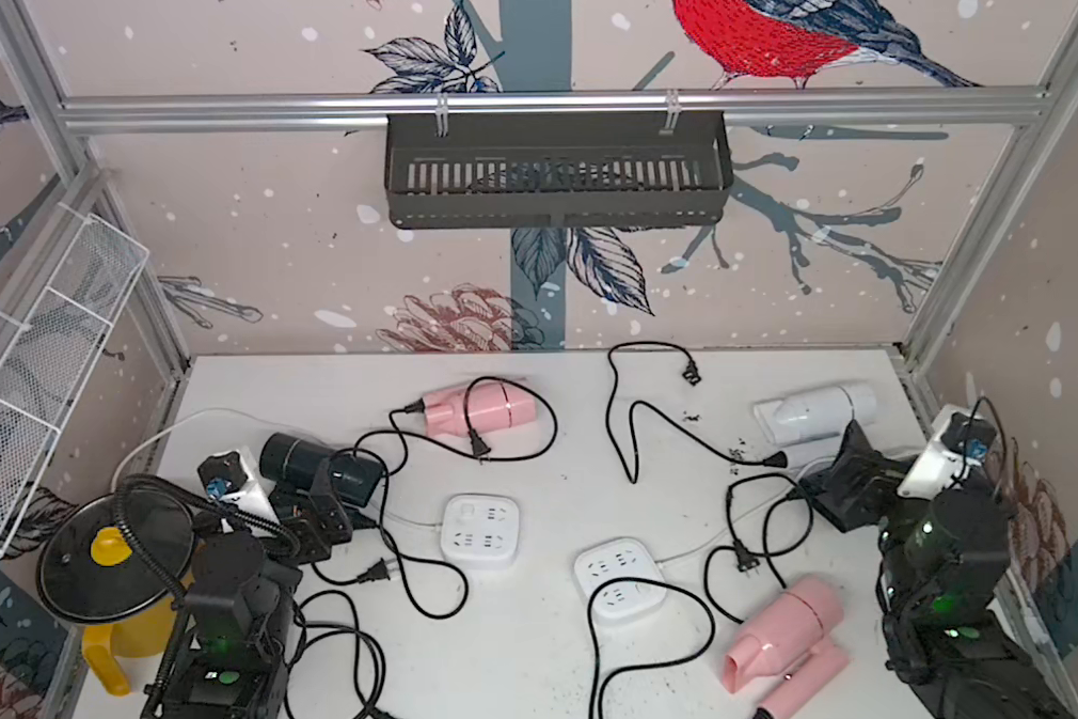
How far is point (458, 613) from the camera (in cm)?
94.3
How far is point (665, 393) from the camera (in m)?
1.20
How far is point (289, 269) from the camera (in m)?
1.16
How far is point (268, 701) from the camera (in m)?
0.62
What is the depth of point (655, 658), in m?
0.92
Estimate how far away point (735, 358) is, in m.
1.25
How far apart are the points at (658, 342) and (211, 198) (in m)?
0.70
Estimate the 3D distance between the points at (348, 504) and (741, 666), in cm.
52.3
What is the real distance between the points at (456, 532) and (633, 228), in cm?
50.1
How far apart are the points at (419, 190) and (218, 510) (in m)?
0.47
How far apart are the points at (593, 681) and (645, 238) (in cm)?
61.6
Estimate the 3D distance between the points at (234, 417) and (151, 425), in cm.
15.8
